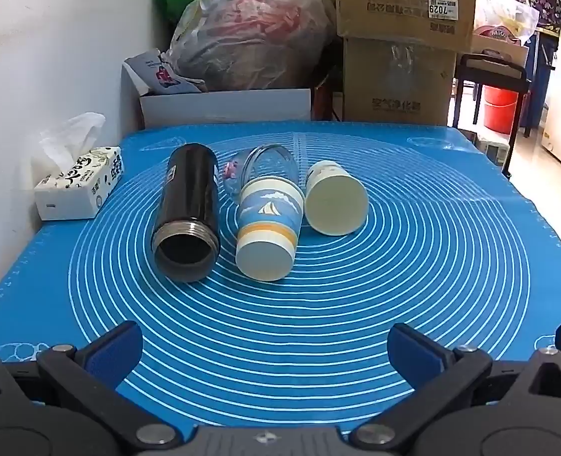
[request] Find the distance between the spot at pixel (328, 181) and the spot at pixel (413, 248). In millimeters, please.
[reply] Best guess: 116mm.
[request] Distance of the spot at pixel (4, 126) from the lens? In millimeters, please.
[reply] 365mm, roughly.
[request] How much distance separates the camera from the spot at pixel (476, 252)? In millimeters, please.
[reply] It's roughly 370mm from the lens.
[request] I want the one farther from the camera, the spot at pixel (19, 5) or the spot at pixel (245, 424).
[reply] That would be the spot at pixel (19, 5).
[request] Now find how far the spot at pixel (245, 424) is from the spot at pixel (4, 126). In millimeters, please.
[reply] I'd say 441mm.
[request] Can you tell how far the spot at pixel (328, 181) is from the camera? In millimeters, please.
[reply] Approximately 378mm.
